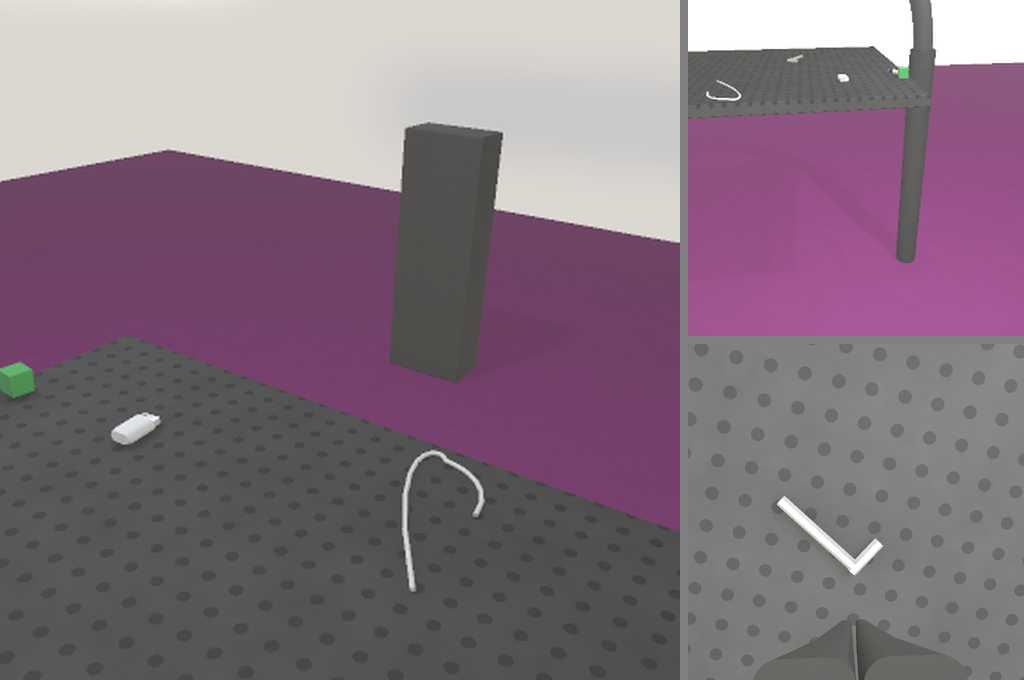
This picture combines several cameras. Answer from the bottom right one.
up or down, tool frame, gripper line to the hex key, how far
up by 6 millimeters
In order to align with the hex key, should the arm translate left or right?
left
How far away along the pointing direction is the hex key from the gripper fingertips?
172 millimeters
